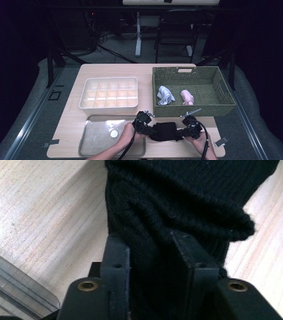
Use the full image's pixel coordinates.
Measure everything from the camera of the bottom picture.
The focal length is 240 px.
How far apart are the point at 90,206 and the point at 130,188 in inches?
1.18

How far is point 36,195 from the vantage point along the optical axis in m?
0.11

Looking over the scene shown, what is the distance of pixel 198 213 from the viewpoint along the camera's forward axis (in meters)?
0.11

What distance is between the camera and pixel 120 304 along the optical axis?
2.81 inches

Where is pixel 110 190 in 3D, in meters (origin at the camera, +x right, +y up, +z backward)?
(-0.013, 0.021, -0.102)

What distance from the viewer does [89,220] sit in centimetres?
11.7

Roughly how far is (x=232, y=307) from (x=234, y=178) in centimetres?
9.9

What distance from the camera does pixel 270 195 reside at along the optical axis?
0.17 meters

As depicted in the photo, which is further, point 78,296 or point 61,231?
point 61,231

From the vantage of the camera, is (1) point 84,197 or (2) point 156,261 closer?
(2) point 156,261

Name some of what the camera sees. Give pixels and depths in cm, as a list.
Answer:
- black knit cloth (186, 180): 10.7 cm

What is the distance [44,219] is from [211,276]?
0.08m

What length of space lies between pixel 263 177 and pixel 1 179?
149mm

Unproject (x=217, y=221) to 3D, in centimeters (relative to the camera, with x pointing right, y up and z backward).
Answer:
(3.5, 0.8, -11.2)

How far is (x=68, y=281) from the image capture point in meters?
0.11

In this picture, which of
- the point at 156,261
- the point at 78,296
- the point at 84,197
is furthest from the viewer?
the point at 84,197

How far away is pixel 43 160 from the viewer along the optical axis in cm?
11.5

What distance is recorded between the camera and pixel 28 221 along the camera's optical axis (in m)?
0.11
